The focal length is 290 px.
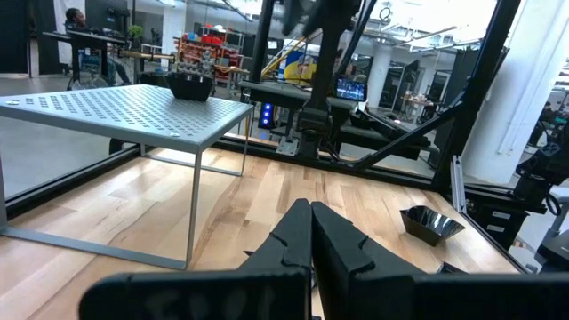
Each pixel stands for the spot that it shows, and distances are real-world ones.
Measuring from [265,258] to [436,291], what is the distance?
3.6 cm

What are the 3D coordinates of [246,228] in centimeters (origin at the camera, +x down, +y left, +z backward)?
(9.2, 5.5, -39.6)

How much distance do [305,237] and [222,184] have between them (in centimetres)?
44.1

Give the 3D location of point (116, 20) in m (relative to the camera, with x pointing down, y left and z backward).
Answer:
(-1.565, 1.874, -3.139)

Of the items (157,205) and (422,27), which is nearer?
(157,205)

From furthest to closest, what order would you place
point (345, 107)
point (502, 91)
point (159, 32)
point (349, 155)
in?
1. point (159, 32)
2. point (502, 91)
3. point (345, 107)
4. point (349, 155)

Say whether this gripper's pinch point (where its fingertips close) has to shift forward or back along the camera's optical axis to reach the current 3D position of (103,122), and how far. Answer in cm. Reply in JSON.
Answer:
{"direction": "forward", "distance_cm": 17.0}

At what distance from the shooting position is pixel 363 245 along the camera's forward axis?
0.070 m

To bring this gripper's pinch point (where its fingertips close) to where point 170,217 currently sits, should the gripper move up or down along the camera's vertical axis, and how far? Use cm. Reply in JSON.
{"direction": "down", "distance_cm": 5.7}

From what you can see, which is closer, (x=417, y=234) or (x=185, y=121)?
(x=185, y=121)

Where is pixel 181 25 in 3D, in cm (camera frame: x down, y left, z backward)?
(-148.4, 114.2, -310.3)

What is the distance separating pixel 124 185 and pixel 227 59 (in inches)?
91.45

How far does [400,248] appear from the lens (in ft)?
1.380

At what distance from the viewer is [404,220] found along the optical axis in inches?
18.49

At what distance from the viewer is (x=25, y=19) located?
112.74 inches

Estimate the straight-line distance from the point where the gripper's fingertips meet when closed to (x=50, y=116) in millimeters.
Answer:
304

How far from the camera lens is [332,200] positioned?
1.672ft

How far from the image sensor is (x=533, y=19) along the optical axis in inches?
90.06

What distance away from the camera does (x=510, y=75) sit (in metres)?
2.454

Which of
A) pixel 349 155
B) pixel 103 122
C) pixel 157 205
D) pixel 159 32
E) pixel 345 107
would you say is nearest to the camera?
pixel 103 122

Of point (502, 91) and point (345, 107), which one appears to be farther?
point (502, 91)

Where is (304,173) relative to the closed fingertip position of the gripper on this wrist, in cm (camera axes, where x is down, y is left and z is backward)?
(0.5, -2.6, -48.9)

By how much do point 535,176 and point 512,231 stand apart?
0.637ft

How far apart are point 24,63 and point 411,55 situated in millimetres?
3999

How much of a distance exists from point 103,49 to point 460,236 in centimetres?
339.1

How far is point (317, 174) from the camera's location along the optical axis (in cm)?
60.6

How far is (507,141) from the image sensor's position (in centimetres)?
256.2
